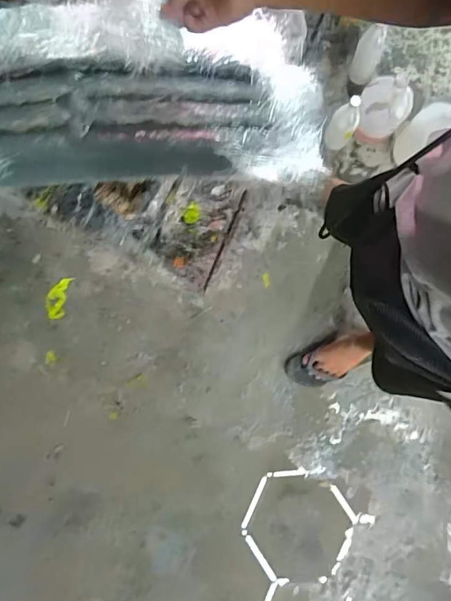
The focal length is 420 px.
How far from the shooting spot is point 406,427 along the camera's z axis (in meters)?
1.310

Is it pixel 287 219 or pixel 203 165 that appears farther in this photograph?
pixel 287 219

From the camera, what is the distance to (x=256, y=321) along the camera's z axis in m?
1.387

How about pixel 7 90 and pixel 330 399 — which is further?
pixel 330 399

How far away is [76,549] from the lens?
54.82 inches

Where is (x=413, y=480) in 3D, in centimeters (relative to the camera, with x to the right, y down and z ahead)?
(58.4, 54.2, 134.5)

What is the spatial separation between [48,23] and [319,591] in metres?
1.573

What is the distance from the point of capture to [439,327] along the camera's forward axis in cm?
48.6

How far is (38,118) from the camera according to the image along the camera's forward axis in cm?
56.9

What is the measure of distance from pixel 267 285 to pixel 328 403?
1.374ft

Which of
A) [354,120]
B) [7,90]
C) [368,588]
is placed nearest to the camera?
[7,90]

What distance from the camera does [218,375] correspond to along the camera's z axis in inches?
54.43

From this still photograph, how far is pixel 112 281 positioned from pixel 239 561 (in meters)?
0.950

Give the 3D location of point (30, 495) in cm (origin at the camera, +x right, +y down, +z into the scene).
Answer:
(-61.1, 59.7, 139.0)

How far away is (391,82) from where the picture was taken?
109.9cm

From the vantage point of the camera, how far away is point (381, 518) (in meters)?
1.351

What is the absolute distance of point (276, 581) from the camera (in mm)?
1342

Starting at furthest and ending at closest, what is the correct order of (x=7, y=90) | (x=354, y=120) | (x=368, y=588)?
(x=368, y=588)
(x=354, y=120)
(x=7, y=90)

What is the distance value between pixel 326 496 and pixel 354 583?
253 millimetres

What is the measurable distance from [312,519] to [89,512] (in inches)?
27.33

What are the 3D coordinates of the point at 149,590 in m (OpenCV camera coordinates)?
(-0.227, 0.865, 1.371)

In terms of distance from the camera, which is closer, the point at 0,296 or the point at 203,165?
the point at 203,165

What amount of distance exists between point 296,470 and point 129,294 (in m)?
0.762
